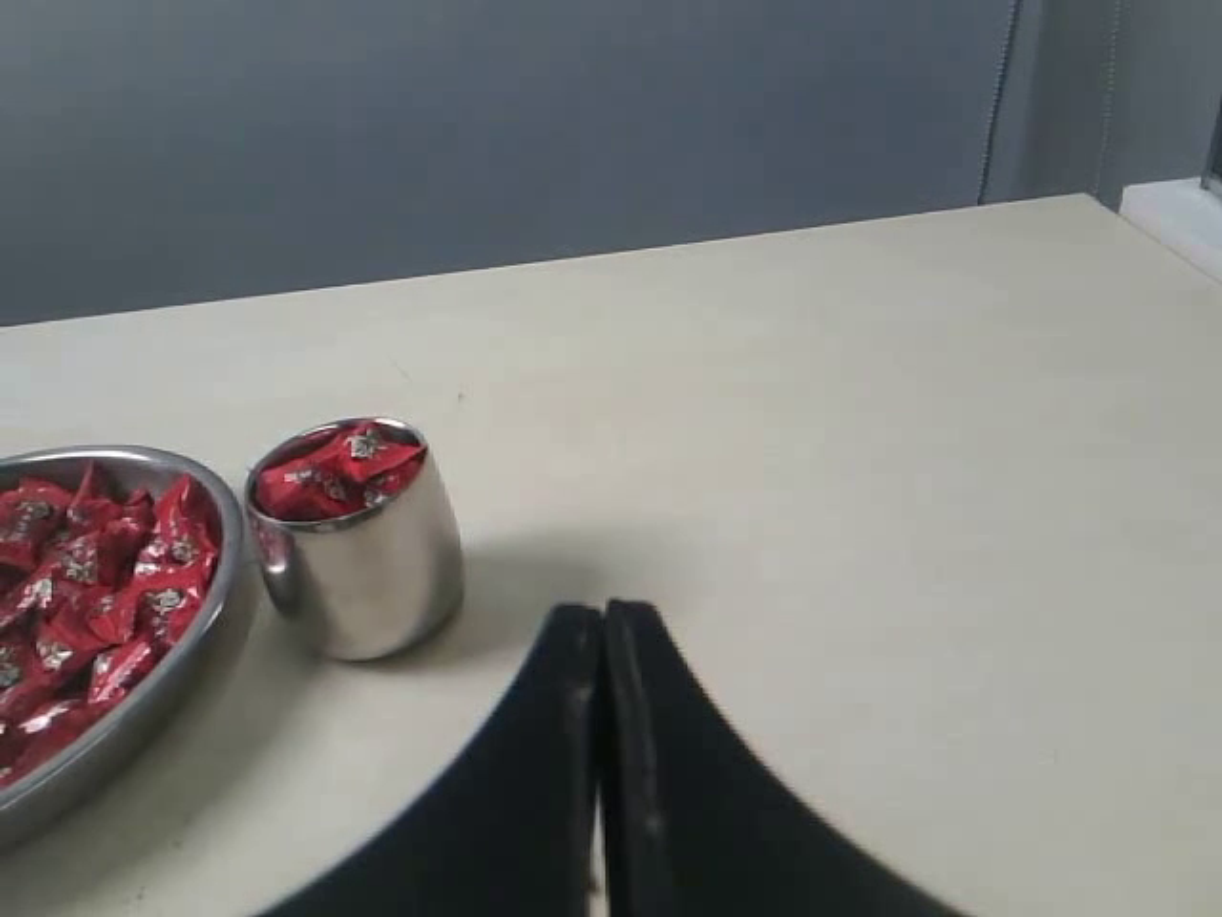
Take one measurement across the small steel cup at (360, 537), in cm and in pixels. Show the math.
Actual size ≈ 7.0 cm
Endpoints: (261, 571), (449, 508)
Size in pixels = √((449 − 261)² + (571 − 508)²) = 198 px
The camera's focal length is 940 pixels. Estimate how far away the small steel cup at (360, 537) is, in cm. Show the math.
Depth = focal length × actual size ÷ size in pixels = 940 × 7.0 ÷ 198 = 33.2 cm
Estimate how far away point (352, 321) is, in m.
0.619
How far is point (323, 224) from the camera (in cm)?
92.5
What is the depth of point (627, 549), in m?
0.406
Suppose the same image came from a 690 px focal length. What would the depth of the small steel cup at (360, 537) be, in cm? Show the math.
Depth = focal length × actual size ÷ size in pixels = 690 × 7.0 ÷ 198 = 24.4 cm
